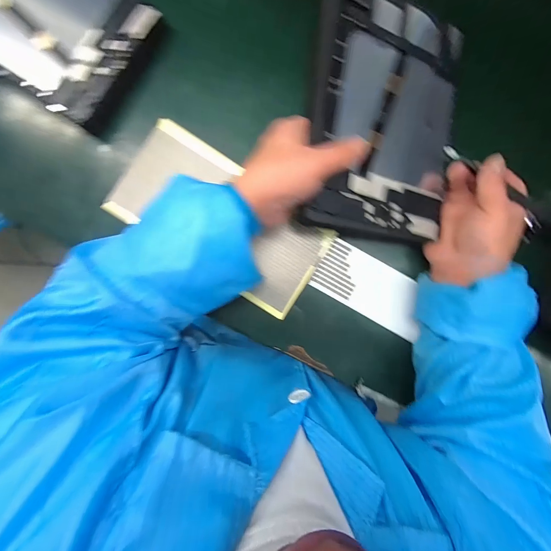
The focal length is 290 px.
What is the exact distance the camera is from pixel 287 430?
21.8 centimetres

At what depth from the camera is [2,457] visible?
0.150m

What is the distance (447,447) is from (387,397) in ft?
0.263

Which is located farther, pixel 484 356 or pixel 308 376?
pixel 308 376

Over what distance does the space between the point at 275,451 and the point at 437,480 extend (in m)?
0.135

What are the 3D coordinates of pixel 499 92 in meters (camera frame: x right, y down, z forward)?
(0.371, -0.304, 0.446)

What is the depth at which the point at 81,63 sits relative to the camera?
0.291 m

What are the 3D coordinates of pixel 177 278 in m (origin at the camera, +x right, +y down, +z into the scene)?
(-0.074, 0.002, 0.217)

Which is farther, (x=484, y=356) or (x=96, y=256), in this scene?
(x=484, y=356)

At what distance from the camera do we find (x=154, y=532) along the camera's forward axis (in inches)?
5.70

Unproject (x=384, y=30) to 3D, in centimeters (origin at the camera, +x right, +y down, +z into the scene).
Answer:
(10.6, -23.9, 26.2)

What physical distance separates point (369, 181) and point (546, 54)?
416mm

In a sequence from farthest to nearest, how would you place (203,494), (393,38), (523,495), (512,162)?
(512,162)
(393,38)
(523,495)
(203,494)

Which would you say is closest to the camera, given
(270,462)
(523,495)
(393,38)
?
(270,462)

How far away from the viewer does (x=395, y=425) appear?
296mm

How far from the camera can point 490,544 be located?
0.194 metres

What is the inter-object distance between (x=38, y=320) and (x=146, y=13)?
0.320m

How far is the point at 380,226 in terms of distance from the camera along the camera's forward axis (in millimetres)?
267

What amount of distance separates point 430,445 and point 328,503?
0.134m

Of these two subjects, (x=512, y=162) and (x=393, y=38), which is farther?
(x=512, y=162)

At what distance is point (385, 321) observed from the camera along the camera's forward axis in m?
0.322

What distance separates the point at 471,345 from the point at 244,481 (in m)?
0.221

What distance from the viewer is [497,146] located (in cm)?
44.3
